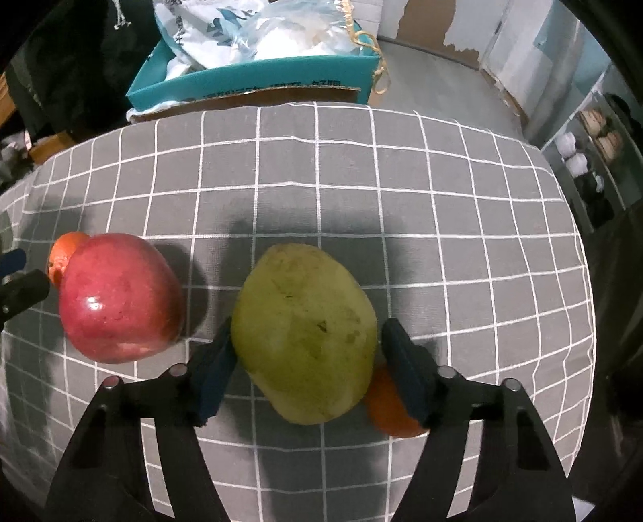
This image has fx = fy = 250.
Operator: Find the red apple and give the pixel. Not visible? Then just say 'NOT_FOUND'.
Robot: <120, 297>
